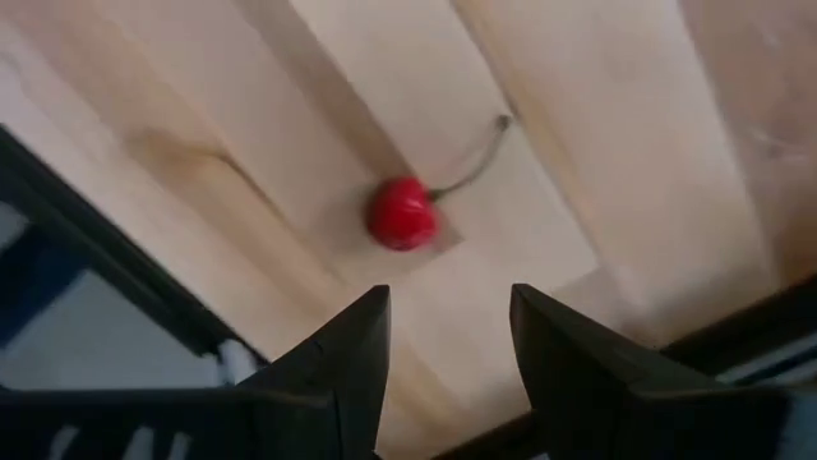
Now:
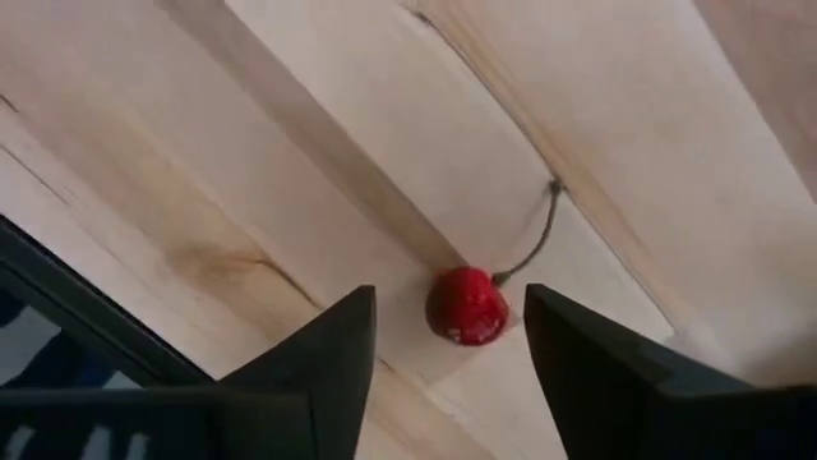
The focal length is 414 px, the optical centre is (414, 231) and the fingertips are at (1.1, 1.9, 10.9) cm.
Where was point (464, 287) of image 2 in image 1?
[407, 196]
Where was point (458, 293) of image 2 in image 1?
[401, 201]
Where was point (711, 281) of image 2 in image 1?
[637, 224]
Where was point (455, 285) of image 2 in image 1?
[399, 194]
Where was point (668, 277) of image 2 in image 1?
[599, 215]
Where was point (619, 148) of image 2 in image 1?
[572, 87]
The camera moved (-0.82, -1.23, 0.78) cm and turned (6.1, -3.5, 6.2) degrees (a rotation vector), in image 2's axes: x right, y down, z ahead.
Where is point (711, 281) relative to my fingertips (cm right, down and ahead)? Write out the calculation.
Match in image 1: (637, 224)
Lens distortion: small
Without the rotation = (637, 224) rotated by (-6.1, 3.5, -6.2) degrees = (671, 242)
Disparity in x = 671 - 711 = -40 px
Pixels from centre = 671 - 414 = 257 px
Depth = (focal length * move right - pixels from centre * move ahead) / disparity = (414 * (-0.82) - 257 * 0.78) / (-40) = (-339.48 - 200.46) / (-40) = -539.94 / (-40) = 13.5 cm
Right of the camera = (x - centre x) * depth / focal length = (711 - 414) * 13.5 / 414 = 9.7 cm
Down from the camera = (y - centre y) * depth / focal length = (281 - 231) * 13.5 / 414 = 1.6 cm
Offset = (right, down, depth) - fingertips = (9.7, 1.6, 13.5) - (1.1, 1.9, 10.9) = (8.6, -0.3, 2.6) cm
Between the fingers? no
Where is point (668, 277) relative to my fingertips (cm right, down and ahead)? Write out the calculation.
Match in image 1: (599, 215)
Lens distortion: small
Without the rotation = (599, 215) rotated by (-6.1, 3.5, -6.2) degrees = (629, 237)
Disparity in y = 237 - 277 = -40 px
Pixels from centre = 237 - 231 = 6 px
Depth = (focal length * move down - pixels from centre * move ahead) / disparity = (414 * (-1.23) - 6 * 0.78) / (-40) = (-509.22 - 4.68) / (-40) = -513.9 / (-40) = 12.8 cm
Right of the camera = (x - centre x) * depth / focal length = (668 - 414) * 12.8 / 414 = 7.9 cm
Down from the camera = (y - centre y) * depth / focal length = (277 - 231) * 12.8 / 414 = 1.4 cm
Offset = (right, down, depth) - fingertips = (7.9, 1.4, 12.8) - (1.1, 1.9, 10.9) = (6.8, -0.5, 1.9) cm
Between the fingers? no
